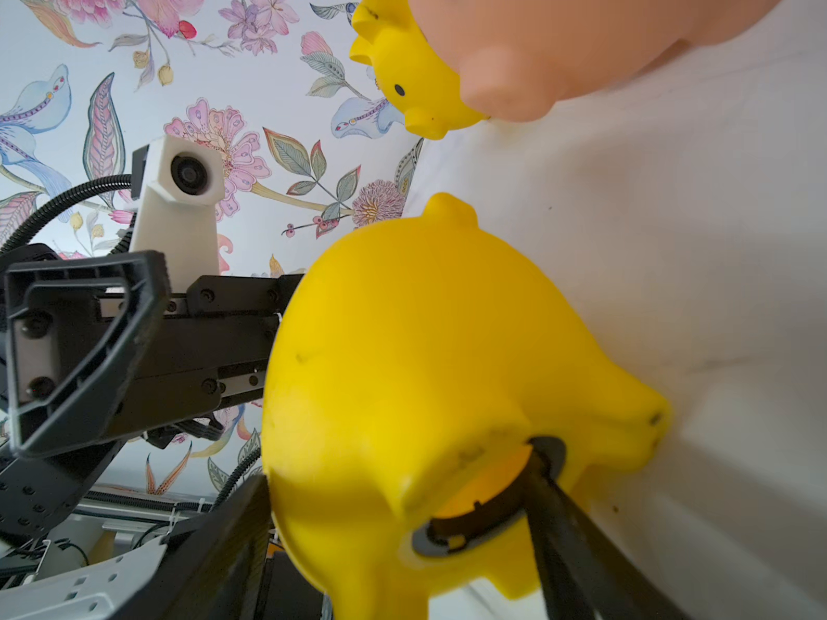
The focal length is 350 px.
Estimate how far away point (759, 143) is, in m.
0.081
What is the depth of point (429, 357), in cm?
7.2
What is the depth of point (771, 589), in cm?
6.5
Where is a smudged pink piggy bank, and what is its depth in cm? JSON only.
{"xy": [531, 53], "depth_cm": 9.5}
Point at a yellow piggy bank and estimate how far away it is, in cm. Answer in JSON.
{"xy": [441, 365], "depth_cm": 7.1}
